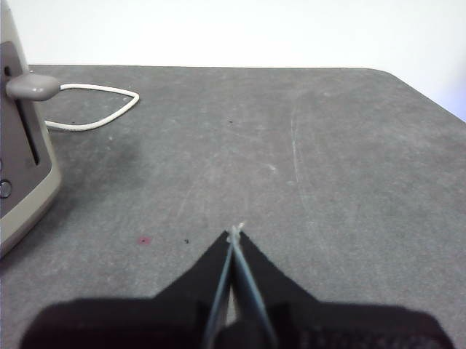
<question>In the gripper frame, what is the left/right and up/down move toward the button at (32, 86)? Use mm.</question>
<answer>Move 144 mm to the left and 46 mm up.</answer>
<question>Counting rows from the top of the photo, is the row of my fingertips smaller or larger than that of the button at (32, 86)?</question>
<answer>The row number is larger for the fingertips.</answer>
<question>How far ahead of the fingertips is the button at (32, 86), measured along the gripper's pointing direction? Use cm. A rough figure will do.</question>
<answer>12 cm or so.</answer>
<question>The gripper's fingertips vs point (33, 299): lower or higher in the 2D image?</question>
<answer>The gripper's fingertips are higher in the 2D image.</answer>
